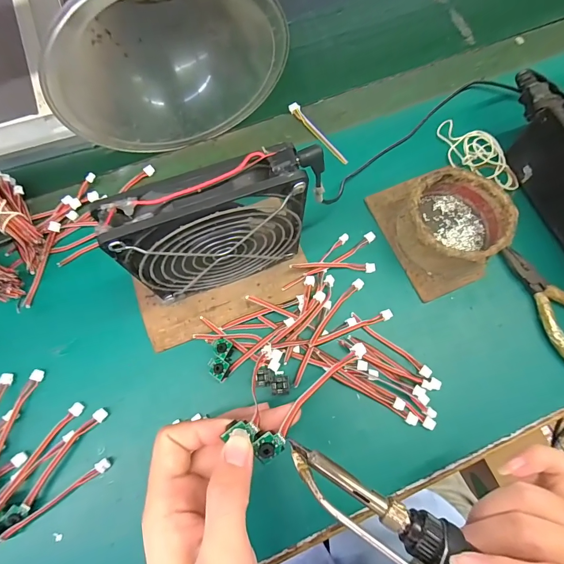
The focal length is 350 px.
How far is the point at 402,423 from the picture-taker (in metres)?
0.270

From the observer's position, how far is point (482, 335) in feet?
0.978

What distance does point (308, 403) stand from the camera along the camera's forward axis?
27.2cm

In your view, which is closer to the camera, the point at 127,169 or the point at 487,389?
the point at 487,389

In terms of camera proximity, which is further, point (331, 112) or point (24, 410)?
point (331, 112)

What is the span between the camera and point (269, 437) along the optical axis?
0.600 feet

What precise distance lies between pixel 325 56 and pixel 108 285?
0.338 meters

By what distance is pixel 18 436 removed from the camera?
0.871 feet

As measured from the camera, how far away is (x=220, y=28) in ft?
0.936

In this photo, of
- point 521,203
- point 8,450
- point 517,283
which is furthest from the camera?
point 521,203

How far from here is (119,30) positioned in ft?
0.940

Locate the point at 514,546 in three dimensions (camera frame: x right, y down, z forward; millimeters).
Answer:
(106, 121, 162)

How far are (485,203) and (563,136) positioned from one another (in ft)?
0.233

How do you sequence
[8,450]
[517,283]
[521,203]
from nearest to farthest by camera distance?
[8,450]
[517,283]
[521,203]

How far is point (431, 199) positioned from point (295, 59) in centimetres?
22.1

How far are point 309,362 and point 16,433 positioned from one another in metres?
0.227

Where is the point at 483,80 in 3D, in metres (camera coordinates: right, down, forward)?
(0.213, -0.213, 0.373)

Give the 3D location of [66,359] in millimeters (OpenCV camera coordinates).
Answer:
(-173, 62, 282)

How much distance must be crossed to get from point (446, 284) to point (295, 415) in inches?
7.45

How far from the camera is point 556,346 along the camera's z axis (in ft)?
0.945

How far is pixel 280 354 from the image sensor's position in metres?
0.279

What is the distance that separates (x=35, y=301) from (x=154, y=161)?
0.533 feet

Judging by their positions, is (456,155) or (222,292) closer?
(222,292)
